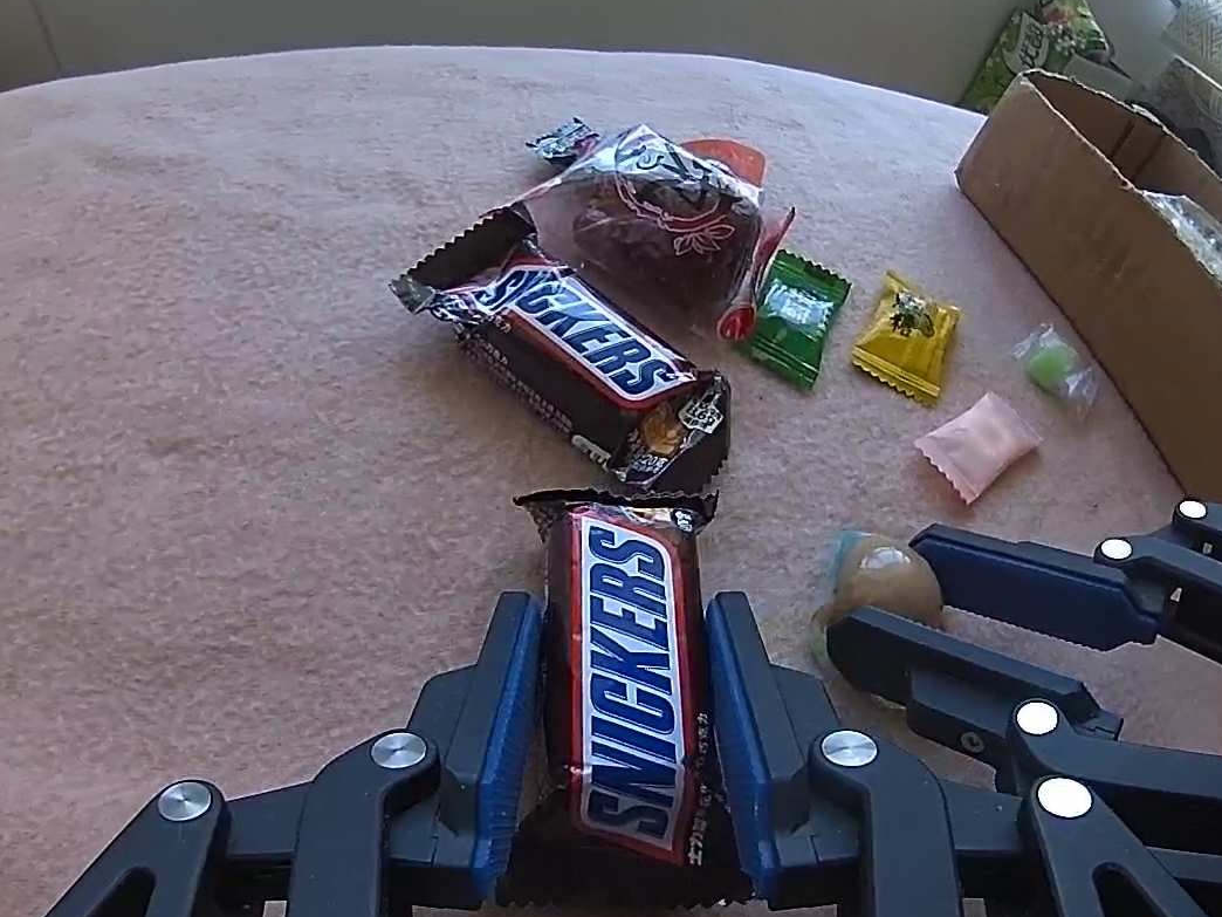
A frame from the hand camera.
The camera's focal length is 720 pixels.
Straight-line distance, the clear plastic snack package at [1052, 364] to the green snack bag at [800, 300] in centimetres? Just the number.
9.2
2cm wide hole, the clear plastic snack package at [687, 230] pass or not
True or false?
False
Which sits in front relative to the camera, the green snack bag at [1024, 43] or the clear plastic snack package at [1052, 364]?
clear plastic snack package
